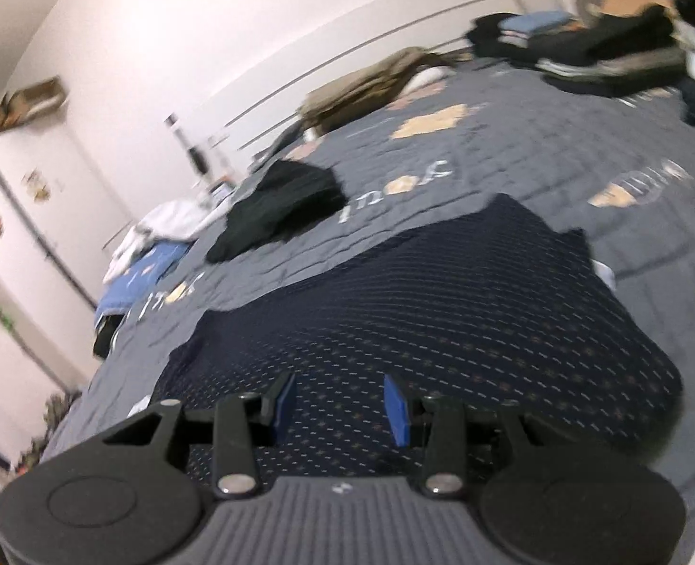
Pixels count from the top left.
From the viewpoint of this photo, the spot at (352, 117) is 1.379 meters away.
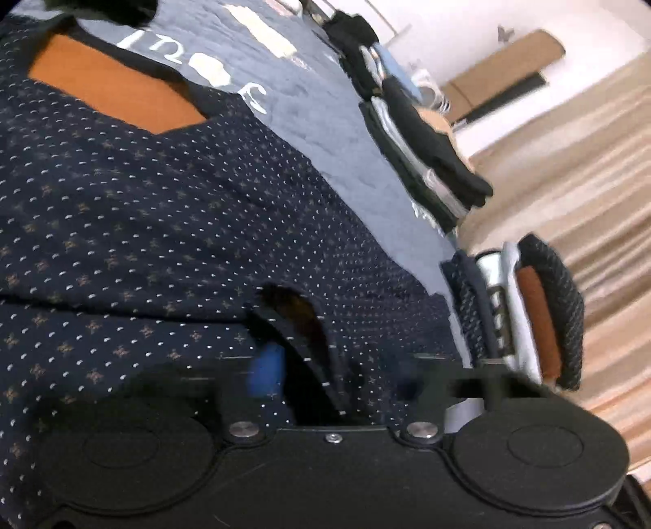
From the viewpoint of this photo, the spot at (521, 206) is 1.260 meters away.
